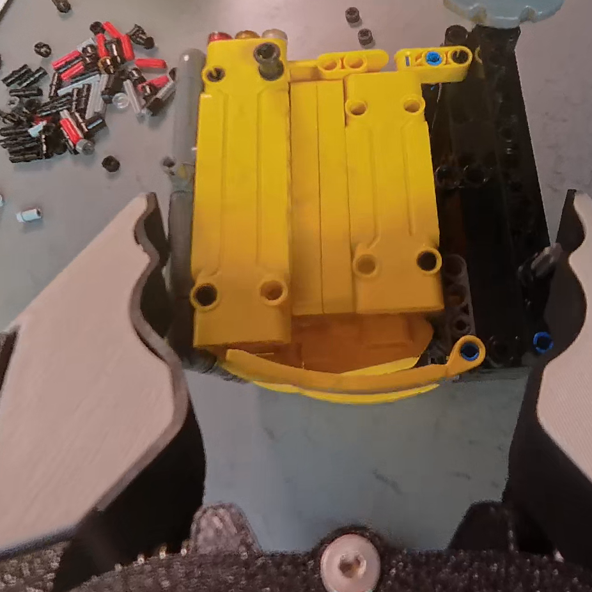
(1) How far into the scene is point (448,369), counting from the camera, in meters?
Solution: 0.124 meters
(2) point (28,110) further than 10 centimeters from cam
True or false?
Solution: true
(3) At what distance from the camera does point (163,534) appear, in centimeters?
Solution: 7.8 centimeters
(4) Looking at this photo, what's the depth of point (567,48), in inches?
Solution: 8.7 inches
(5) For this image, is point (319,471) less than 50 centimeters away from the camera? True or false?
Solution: true
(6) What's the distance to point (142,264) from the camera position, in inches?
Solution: 4.2 inches
